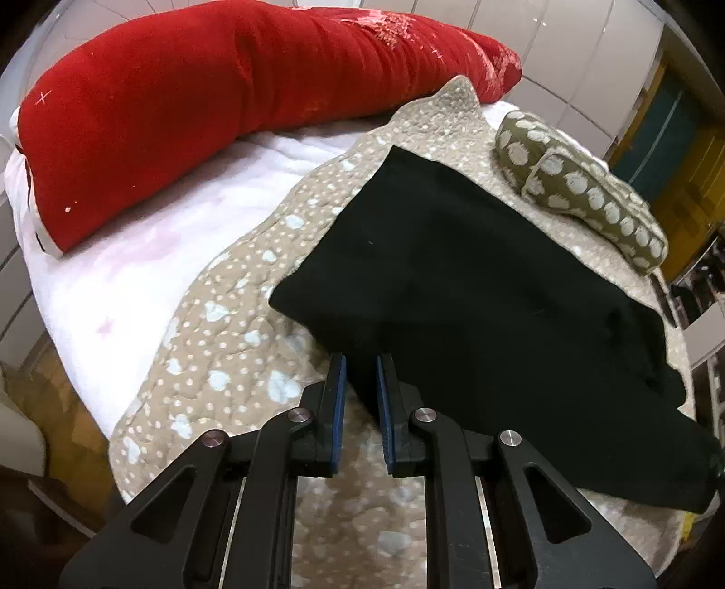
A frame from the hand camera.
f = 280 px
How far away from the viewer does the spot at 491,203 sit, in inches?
10.1 inches
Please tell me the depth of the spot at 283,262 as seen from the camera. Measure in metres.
0.183 metres
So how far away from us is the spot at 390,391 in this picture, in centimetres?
9.1 centimetres
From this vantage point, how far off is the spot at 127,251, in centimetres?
15.6 centimetres
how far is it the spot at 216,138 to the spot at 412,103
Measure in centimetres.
32.6 centimetres
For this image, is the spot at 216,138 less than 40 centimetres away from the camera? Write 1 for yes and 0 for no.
1
